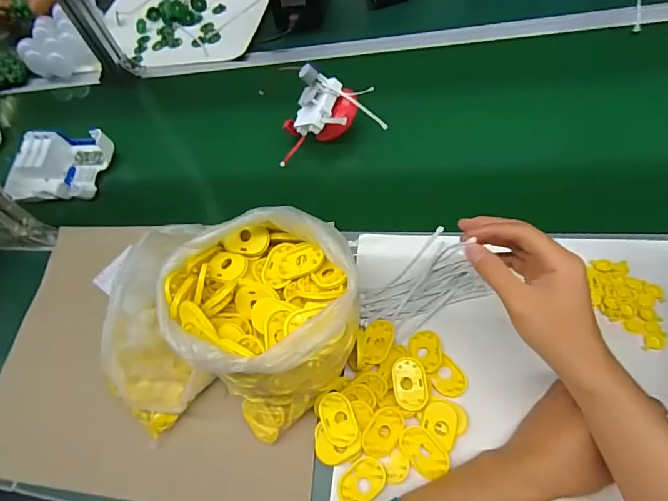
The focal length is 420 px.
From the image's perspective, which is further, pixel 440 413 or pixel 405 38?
pixel 405 38

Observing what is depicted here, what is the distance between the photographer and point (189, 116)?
1.09 metres

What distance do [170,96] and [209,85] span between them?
0.329 feet

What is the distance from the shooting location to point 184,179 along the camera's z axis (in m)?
1.20

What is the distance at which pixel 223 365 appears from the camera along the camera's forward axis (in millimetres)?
369

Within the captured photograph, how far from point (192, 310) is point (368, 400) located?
21.6cm

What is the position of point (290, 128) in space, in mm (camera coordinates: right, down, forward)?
(-75, -208, 713)

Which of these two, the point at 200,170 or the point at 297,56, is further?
the point at 200,170

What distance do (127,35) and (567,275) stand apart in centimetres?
111.9

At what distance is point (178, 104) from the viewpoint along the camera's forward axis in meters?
1.04

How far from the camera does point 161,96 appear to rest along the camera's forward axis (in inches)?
39.48

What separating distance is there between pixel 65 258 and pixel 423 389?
0.63 meters

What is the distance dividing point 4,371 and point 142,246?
32.6 cm

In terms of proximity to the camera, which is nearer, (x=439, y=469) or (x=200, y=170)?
(x=439, y=469)

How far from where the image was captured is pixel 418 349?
1.681ft

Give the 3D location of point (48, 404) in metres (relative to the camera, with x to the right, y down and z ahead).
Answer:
(-0.487, 0.263, 0.677)

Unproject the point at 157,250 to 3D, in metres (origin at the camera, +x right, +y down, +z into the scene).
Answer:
(-0.222, -0.001, 0.510)

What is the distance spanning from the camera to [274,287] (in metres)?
0.43

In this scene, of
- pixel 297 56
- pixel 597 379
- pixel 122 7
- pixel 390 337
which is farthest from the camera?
pixel 122 7

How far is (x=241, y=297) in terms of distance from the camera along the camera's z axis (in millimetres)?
427

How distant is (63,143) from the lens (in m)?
0.79

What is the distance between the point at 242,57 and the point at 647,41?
30.69 inches

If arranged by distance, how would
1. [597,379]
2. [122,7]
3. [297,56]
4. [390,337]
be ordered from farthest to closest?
1. [122,7]
2. [297,56]
3. [390,337]
4. [597,379]
